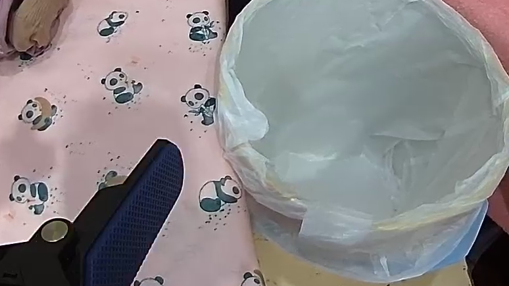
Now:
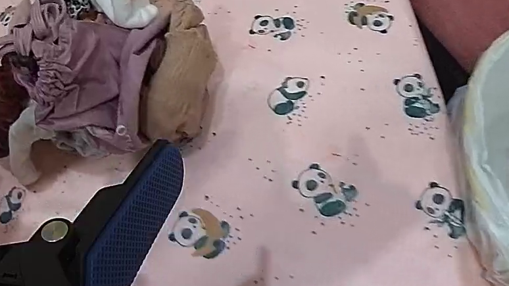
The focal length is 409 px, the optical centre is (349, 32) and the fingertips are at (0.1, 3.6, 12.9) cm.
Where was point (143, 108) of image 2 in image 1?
[10, 22]
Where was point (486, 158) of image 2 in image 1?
[232, 65]
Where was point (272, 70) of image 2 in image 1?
[105, 6]
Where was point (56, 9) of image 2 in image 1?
out of view
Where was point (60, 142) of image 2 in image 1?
out of view
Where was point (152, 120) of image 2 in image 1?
[15, 31]
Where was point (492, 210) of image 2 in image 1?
[230, 102]
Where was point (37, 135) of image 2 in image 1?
out of view
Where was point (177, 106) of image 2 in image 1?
[32, 21]
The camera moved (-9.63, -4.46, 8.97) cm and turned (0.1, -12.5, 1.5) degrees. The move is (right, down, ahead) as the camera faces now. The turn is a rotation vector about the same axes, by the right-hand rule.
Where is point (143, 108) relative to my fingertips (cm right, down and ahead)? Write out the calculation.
In image 1: (10, 22)
Lens distortion: too large to triangulate
Estimated depth ≈ 20.8 cm
Right of the camera ≈ -11.7 cm
Down from the camera ≈ 4.3 cm
From the fingertips = (right, down, depth) − fingertips = (-11.7, 4.3, 20.8) − (0.1, 3.6, 12.9) = (-11.8, 0.7, 7.9) cm
Would the fingertips close on that exact spot? no
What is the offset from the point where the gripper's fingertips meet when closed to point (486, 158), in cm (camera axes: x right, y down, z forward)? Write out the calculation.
In image 1: (232, 65)
Lens distortion: too large to triangulate
Estimated depth ≈ 21.3 cm
Right of the camera ≈ 7.7 cm
Down from the camera ≈ 7.0 cm
From the fingertips = (right, down, depth) − fingertips = (7.7, 7.0, 21.3) − (0.1, 3.6, 12.9) = (7.6, 3.4, 8.4) cm
Would the fingertips close on that exact spot? no
